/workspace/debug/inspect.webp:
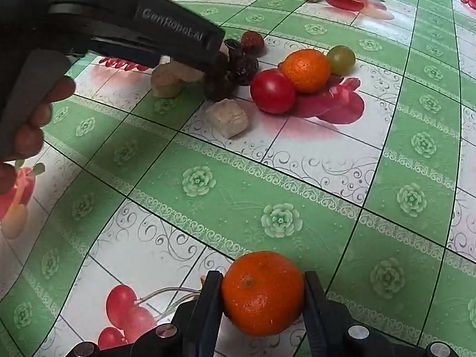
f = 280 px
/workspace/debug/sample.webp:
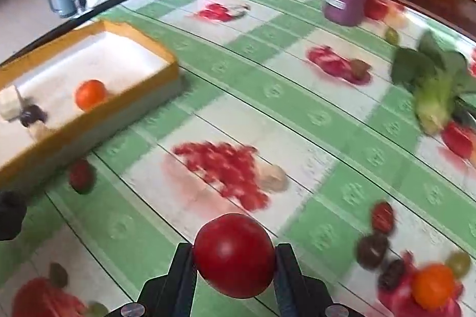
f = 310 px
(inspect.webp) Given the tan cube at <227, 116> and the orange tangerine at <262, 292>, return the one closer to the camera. The orange tangerine
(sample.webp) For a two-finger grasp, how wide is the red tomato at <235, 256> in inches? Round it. Approx. 1 in
